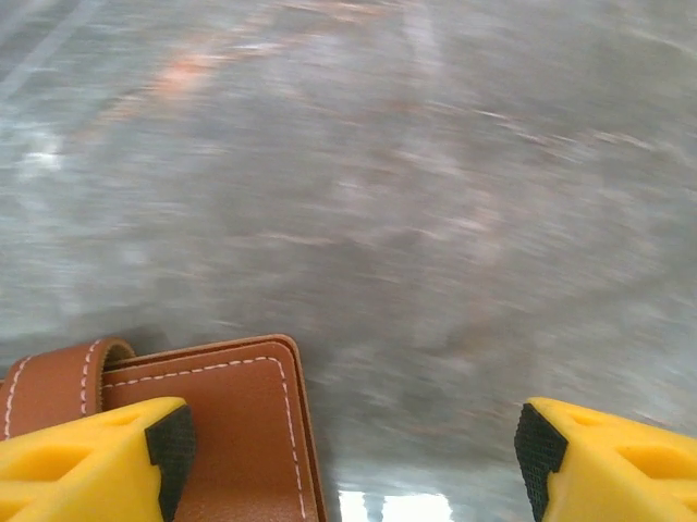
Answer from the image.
Compared with the fingertips, the strap at (63,377) sits off to the side by 6 centimeters to the left.
